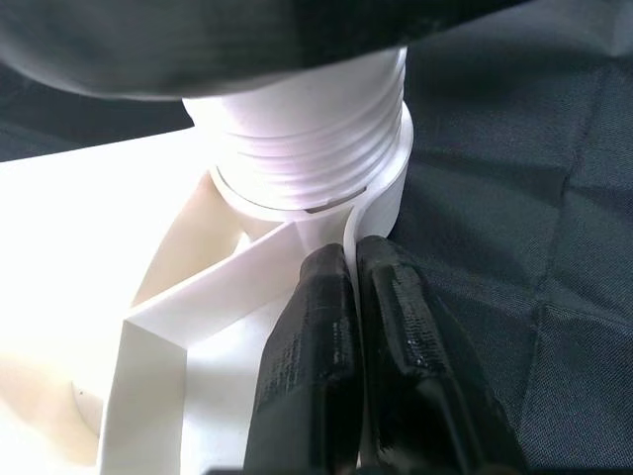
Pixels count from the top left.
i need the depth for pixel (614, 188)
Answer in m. 0.128 m
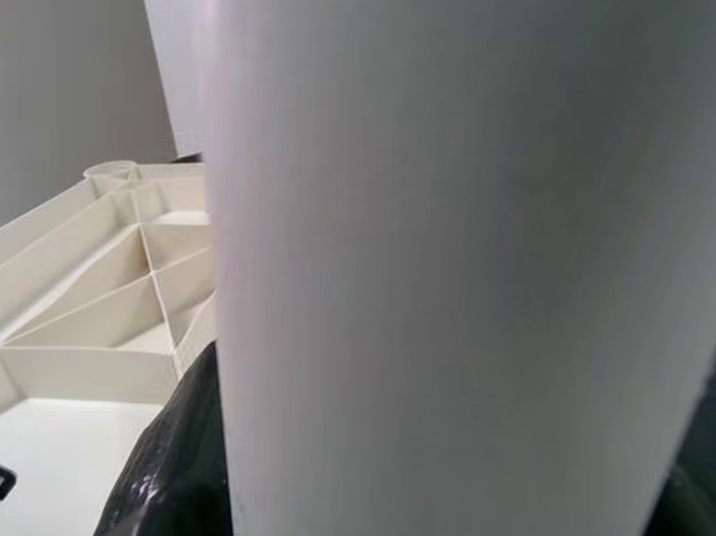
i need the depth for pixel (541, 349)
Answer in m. 0.052 m
